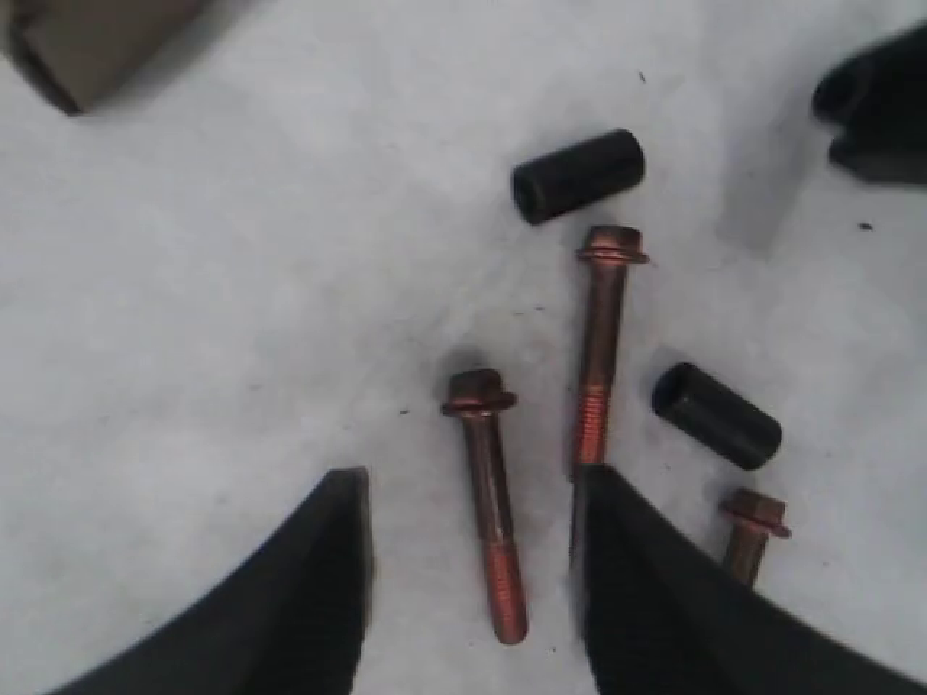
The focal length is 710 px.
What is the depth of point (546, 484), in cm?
20.5
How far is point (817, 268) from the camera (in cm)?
23.3
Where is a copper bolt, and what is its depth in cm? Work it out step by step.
Pixel: (478, 398)
Endpoints: (477, 371), (489, 607)
Size in pixels = √((489 − 477)² + (607 − 371)²) = 236 px
True size ≈ 6.4 cm
Distance from the camera = focal length × true size / size in pixels = 710 × 6.4 / 236 = 19.3 cm
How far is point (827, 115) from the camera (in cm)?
21.5
